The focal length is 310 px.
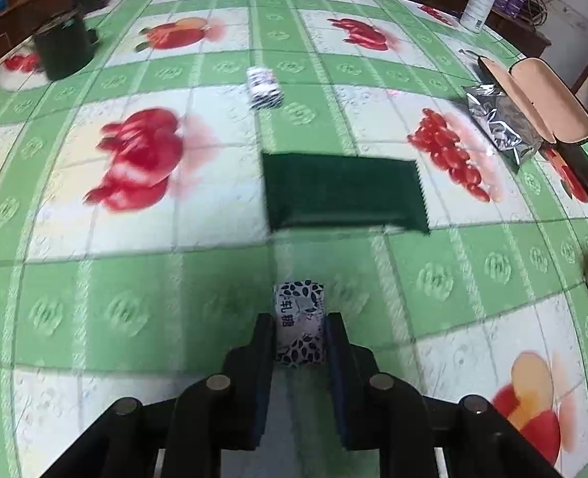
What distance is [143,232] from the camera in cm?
14.4

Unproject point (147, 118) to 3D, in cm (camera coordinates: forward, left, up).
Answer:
(18.5, 10.1, 8.3)

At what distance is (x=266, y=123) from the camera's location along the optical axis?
192 millimetres

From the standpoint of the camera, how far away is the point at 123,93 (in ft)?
0.649

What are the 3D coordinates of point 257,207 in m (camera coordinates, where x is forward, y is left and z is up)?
(0.159, 0.019, 0.016)

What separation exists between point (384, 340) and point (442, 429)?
0.072 m

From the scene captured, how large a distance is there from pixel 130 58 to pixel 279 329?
27.5 cm

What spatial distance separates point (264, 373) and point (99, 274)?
0.100 metres

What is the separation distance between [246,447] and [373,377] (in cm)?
4.0

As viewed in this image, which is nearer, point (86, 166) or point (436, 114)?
point (86, 166)

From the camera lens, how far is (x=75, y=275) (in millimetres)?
128

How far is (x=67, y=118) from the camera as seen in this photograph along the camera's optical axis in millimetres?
180

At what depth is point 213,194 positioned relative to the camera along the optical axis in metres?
0.160

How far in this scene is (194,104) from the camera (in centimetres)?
19.5

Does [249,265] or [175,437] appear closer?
[175,437]

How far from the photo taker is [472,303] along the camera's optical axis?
146 millimetres

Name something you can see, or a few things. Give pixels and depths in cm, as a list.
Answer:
- small black-and-white candy packet [299,323]: 11.6 cm

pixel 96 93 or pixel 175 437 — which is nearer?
pixel 175 437
